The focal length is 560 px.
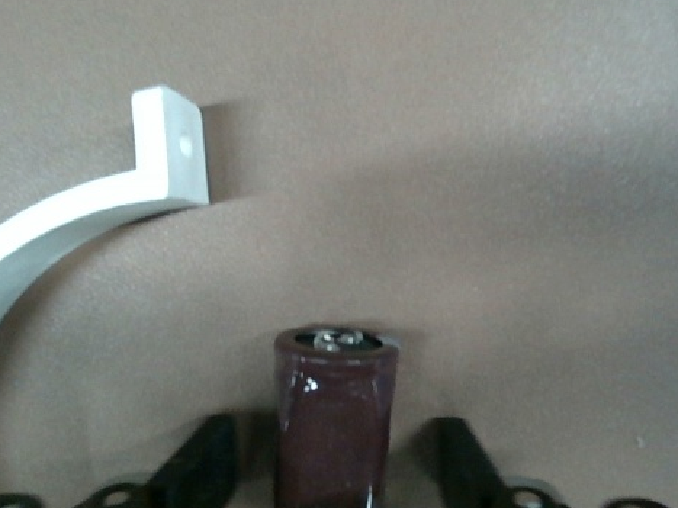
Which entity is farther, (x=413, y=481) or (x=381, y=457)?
(x=413, y=481)

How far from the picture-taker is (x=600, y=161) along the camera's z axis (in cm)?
14.0

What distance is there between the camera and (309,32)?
143 mm

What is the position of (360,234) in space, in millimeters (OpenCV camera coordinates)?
(6, -5, 147)

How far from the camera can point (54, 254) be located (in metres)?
0.148

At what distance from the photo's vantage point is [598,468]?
0.147m

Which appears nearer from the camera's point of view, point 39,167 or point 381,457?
point 381,457

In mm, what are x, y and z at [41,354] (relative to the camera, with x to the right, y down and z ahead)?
(-80, 27, 157)

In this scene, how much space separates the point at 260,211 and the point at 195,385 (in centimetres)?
5.0

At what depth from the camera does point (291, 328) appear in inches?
5.83

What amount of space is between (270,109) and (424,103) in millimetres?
40

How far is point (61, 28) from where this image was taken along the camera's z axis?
14.9 centimetres

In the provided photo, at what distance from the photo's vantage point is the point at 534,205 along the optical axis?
142 mm

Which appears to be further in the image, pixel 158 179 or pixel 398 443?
pixel 398 443

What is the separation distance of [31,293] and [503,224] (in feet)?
0.415

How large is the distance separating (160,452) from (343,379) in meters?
0.065

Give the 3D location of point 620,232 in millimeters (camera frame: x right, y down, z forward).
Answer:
(73, -5, 141)

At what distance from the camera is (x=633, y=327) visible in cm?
14.3

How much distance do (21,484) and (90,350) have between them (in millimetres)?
43

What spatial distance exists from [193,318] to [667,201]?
12.7cm

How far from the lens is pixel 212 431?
0.147 m
